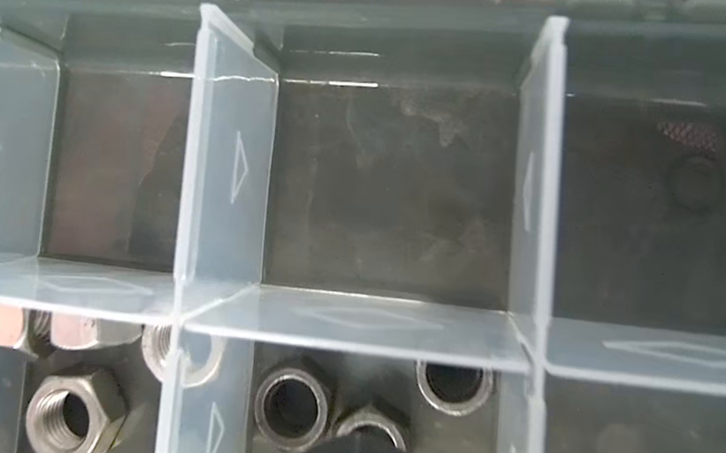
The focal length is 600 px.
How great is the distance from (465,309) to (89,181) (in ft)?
0.39

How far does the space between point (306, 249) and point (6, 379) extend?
96 millimetres

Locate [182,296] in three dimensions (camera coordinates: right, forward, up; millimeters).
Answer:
(-37, 124, -13)

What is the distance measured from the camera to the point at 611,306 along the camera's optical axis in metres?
0.16

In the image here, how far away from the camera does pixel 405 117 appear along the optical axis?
172mm

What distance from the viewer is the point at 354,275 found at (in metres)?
0.17

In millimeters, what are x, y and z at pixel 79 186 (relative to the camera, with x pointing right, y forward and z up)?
(-89, 185, 12)

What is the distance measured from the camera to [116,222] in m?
0.18

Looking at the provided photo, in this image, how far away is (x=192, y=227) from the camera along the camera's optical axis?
0.12 m

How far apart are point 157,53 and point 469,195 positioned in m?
0.10

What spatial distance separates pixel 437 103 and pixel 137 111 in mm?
93

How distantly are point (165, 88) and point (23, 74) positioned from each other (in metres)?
0.04

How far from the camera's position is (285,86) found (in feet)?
0.57

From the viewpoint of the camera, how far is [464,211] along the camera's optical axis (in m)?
0.17

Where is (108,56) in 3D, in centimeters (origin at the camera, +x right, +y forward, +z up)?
(-7.9, 17.9, 5.0)

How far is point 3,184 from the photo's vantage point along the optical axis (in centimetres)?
16.7

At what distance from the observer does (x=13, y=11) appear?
145 millimetres

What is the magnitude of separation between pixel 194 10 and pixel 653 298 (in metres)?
0.14
